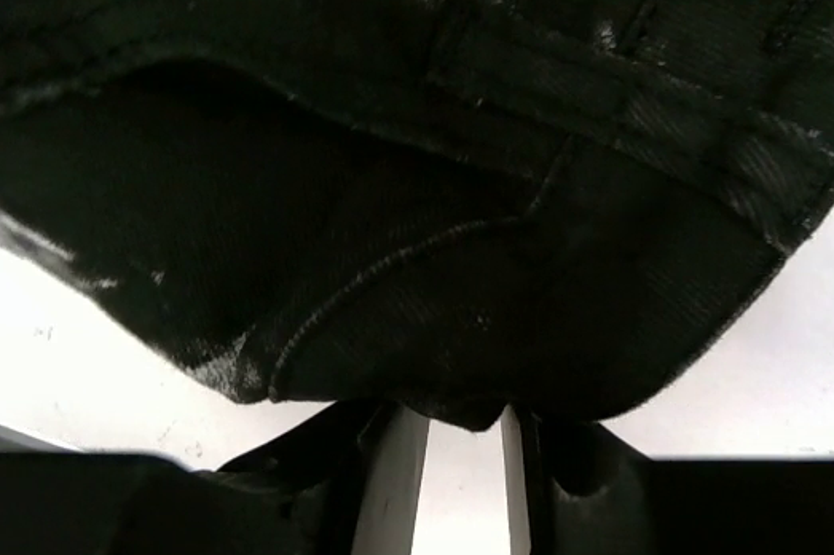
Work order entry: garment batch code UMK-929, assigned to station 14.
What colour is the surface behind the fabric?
The surface is white.
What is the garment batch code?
The garment batch code is UMK-929.
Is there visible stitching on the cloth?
Yes, there are visible seams on the cloth.
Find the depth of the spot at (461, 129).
4.2 in.
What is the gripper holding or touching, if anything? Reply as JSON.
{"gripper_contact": "dark fabric item"}
